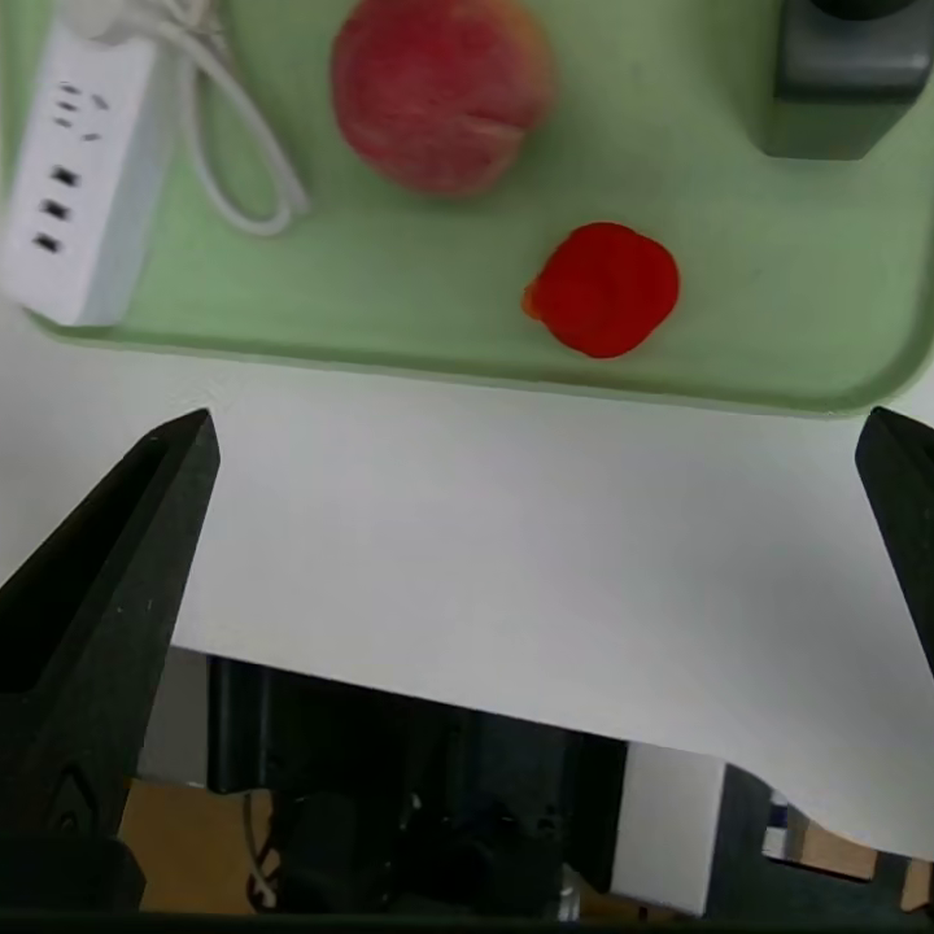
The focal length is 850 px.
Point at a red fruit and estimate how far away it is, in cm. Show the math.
Location: (603, 289)
Edges: (562, 343), (648, 239)
Size in pixels = sqrt((648 - 562)^2 + (343 - 239)^2) = 135 px
Actual size ≈ 4.6 cm
Depth = focal length * actual size / size in pixels = 850 * 4.6 / 135 = 29.0 cm
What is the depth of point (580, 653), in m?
0.34
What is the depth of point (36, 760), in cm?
7.3
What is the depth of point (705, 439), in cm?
31.3
